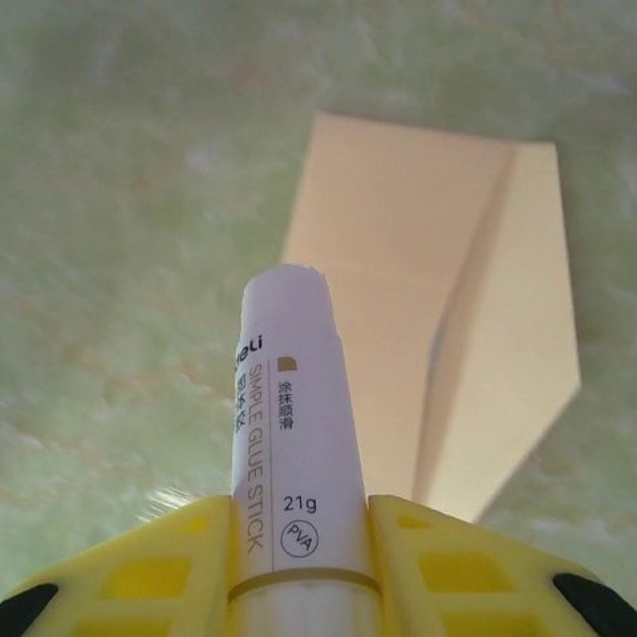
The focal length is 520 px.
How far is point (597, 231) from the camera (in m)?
0.25
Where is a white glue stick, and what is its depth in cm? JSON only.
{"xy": [304, 580], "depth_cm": 7.2}
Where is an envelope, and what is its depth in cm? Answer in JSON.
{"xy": [430, 228], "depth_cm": 27.4}
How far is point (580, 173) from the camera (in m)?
0.25
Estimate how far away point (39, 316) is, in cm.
34.7
